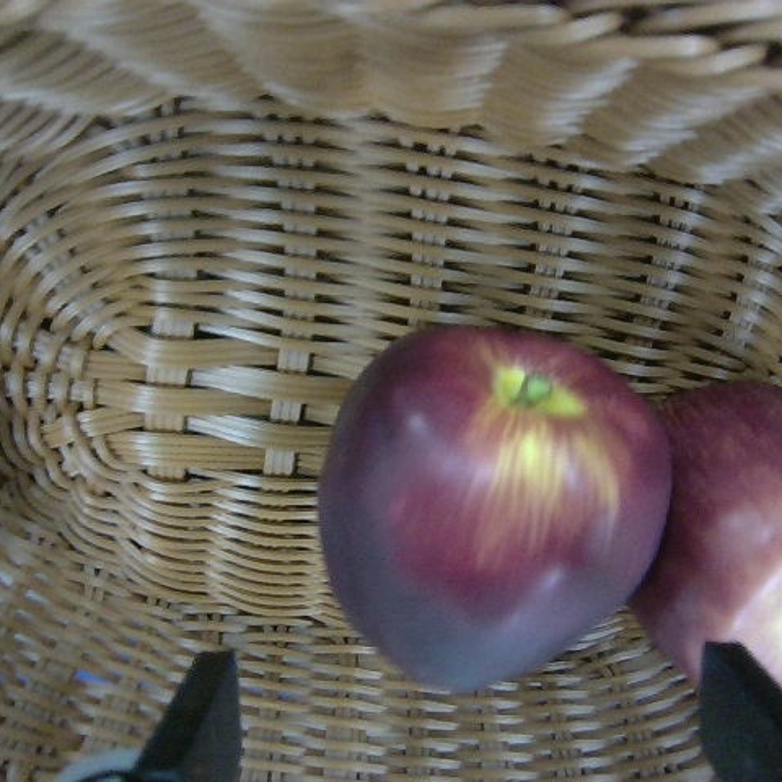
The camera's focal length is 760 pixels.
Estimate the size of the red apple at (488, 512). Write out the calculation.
Actual span ≈ 8.4 cm
Opposite edges: (442, 684), (536, 335)
Span in the image = sqrt((536 - 442)^2 + (684 - 335)^2) = 361 px
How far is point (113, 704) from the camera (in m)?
0.23
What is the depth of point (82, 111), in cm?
16.9
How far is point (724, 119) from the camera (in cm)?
16.1
